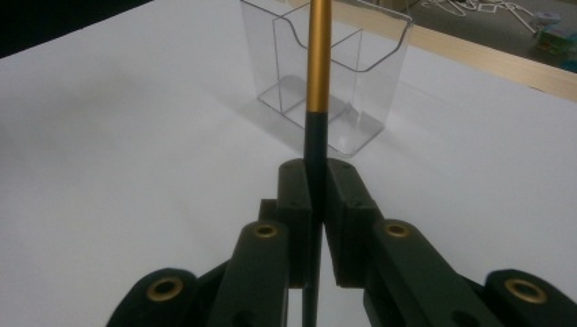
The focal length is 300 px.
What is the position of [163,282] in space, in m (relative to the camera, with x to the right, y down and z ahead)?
(-0.025, 0.024, 0.058)

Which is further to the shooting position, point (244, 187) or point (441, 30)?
point (441, 30)

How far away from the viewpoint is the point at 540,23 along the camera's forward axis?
5.321 ft

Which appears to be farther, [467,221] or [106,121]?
[106,121]

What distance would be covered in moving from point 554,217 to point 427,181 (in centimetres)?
9.3

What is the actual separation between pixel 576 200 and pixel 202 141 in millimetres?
320

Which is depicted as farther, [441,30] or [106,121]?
[441,30]

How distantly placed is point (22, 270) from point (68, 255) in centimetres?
3.0

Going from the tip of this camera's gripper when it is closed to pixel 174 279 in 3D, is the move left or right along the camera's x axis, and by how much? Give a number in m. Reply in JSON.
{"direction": "left", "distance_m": 0.032}

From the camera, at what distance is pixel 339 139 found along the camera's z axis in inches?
10.15

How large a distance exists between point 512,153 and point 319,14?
10.25 inches

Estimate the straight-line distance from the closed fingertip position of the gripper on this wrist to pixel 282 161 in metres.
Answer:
0.16

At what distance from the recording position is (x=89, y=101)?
333 millimetres

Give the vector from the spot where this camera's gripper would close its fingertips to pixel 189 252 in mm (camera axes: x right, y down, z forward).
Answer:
(-81, 59, 106)

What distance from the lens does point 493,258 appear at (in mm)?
207

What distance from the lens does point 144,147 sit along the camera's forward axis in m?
0.28

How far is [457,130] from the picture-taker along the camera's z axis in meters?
0.28

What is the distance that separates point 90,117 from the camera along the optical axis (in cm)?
31.5

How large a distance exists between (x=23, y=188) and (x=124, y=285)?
0.14 metres

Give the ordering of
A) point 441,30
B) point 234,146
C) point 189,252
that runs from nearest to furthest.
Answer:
point 189,252, point 234,146, point 441,30

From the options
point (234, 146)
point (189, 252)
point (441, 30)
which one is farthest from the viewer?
point (441, 30)

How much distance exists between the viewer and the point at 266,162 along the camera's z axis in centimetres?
26.9

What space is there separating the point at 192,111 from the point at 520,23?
7.157 ft

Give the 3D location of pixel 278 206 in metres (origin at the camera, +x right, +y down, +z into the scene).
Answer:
(-0.003, 0.011, 0.076)

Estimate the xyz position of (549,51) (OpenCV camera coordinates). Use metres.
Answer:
(1.378, -0.592, 1.553)

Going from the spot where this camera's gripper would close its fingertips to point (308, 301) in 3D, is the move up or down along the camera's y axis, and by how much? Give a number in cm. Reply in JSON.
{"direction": "down", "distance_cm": 4.9}

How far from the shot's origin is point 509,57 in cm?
39.0
